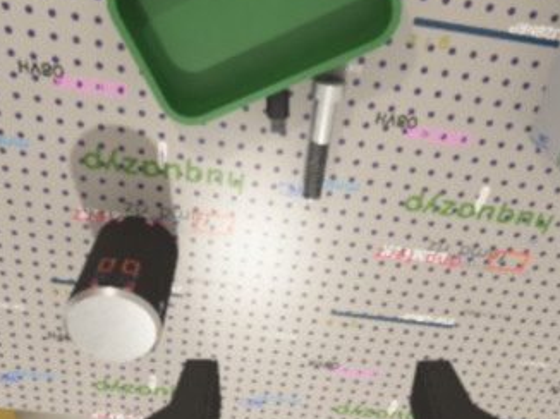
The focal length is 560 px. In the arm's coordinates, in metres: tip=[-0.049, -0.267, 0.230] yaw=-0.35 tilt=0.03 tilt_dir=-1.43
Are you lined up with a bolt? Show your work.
Bolt: at (322, 131)
Spot straight below the gripper: (283, 50)
Offset right in the image ≈ 0.028 m
Offset up in the image ≈ -0.055 m
Image right, in the arm's axes = (cos(yaw), sin(yaw)) = (cos(-0.35), sin(-0.35)) = (0.939, -0.343)
Image up, in the arm's axes = (-sin(yaw), cos(yaw)) = (0.343, 0.939)
Move = offset right · image right + offset up · image up = 0.028 · (0.939, -0.343) + (-0.055) · (0.343, 0.939) = (0.007, -0.061) m
Goal = tip + move = (-0.049, -0.267) + (0.007, -0.061) = (-0.042, -0.328) m
Length of the move = √(0.007² + (-0.061)²) = 0.061 m
Lined up (within 0.02 m)? 0.061 ≥ 0.02, so no
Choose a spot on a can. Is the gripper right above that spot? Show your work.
Can: at (122, 289)
Spot straight below the gripper: (283, 50)
Offset right in the image ≈ -0.118 m
Offset up in the image ≈ -0.136 m
Image right, in the arm's axes = (cos(yaw), sin(yaw)) = (cos(-0.35), sin(-0.35)) = (0.939, -0.343)
Image up, in the arm's axes = (-sin(yaw), cos(yaw)) = (0.343, 0.939)
Move = offset right · image right + offset up · image up = -0.118 · (0.939, -0.343) + (-0.136) · (0.343, 0.939) = (-0.157, -0.087) m
Goal = tip + move = (-0.049, -0.267) + (-0.157, -0.087) = (-0.206, -0.354) m
Length of the move = √((-0.157)² + (-0.087)²) = 0.179 m
Lined up (within 0.02 m)? 0.179 ≥ 0.02, so no
